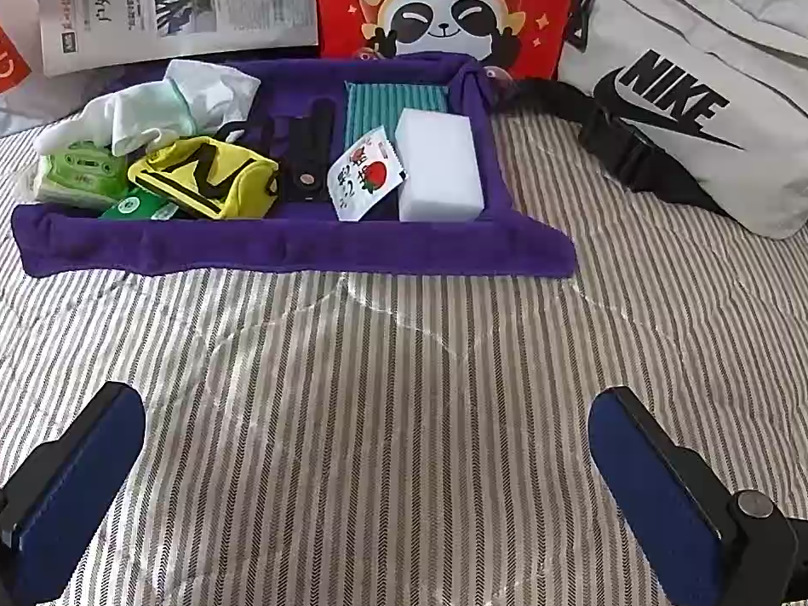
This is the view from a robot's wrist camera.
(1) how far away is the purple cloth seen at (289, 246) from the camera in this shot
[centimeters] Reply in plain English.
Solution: The range from the camera to the purple cloth seen at (289, 246) is 33.4 centimeters.
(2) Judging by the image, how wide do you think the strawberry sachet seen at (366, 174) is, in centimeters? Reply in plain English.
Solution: A grasp on the strawberry sachet seen at (366, 174) requires a jaw opening of about 5.9 centimeters.
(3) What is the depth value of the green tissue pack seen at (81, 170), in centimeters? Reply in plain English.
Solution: Along the camera's viewing axis, the green tissue pack seen at (81, 170) is 35.2 centimeters out.
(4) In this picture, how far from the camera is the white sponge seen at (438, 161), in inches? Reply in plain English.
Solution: In this image, the depth of the white sponge seen at (438, 161) is roughly 13.6 inches.
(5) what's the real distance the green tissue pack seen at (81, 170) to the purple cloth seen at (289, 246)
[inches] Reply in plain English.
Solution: Going straight from the green tissue pack seen at (81, 170) to the purple cloth seen at (289, 246) covers 7.0 inches.
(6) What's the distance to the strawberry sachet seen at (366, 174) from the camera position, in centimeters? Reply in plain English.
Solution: The z-distance from the camera to the strawberry sachet seen at (366, 174) is 36.0 centimeters.
